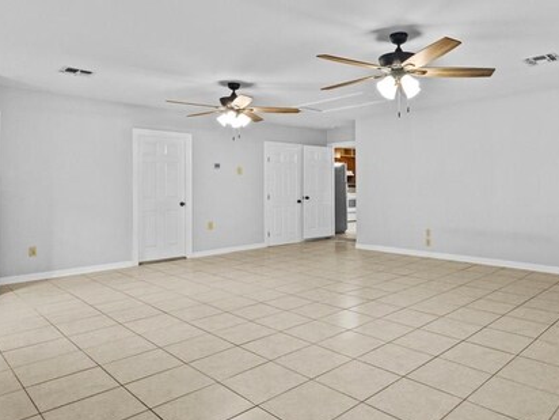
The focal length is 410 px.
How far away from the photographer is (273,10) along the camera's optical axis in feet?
9.57

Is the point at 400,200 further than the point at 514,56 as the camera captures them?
Yes

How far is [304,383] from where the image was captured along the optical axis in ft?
8.51

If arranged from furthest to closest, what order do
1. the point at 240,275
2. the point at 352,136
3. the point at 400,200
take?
the point at 352,136 → the point at 400,200 → the point at 240,275

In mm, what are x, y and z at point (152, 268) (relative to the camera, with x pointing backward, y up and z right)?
(-6441, -827, -1793)

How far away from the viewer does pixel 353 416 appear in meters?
2.20

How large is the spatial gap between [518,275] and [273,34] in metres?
4.23

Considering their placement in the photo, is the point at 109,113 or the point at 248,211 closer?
the point at 109,113

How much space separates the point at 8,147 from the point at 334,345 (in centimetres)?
483

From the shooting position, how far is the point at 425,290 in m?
4.56

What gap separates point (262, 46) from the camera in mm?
3706

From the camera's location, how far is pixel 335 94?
18.0ft

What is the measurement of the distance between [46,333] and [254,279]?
7.58 ft

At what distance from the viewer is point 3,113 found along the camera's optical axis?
18.3 ft

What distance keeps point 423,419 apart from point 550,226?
412 centimetres

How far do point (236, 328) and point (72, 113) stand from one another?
13.5 ft

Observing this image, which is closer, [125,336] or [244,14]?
[244,14]

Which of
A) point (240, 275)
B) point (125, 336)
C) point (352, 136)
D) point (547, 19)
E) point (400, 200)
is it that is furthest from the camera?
point (352, 136)

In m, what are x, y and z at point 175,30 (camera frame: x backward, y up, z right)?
(-3.42, 1.46, -0.82)

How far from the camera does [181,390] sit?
8.66 ft

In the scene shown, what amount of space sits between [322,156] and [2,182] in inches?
217

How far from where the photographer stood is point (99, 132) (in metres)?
6.28

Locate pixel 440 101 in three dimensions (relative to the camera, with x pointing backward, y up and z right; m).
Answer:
(-5.81, 1.62, 2.41)
